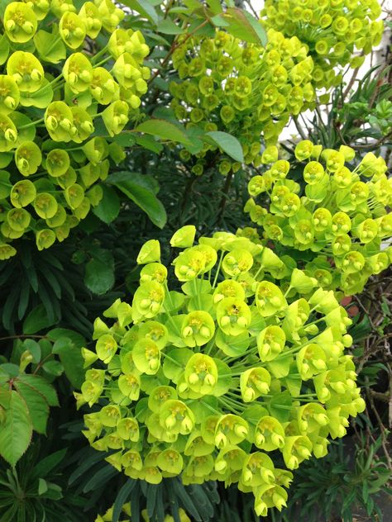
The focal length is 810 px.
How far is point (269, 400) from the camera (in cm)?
54.5
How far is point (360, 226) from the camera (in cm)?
63.4
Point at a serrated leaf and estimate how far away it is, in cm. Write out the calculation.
Location: (163, 130)
Endpoints: (139, 124), (191, 144)
Size in pixels = sqrt((191 - 139)**2 + (144 - 124)**2) = 56 px
Physical size ~ 4.0 cm
Depth = focal length * physical size / size in pixels = 810 * 4.0 / 56 = 57.9 cm
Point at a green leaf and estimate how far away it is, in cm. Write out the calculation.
Location: (141, 196)
Endpoints: (115, 173), (165, 220)
Size in pixels = sqrt((165 - 115)**2 + (220 - 173)**2) = 69 px
Physical size ~ 5.1 cm
Depth = focal length * physical size / size in pixels = 810 * 5.1 / 69 = 59.9 cm
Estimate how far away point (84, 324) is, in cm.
71.2
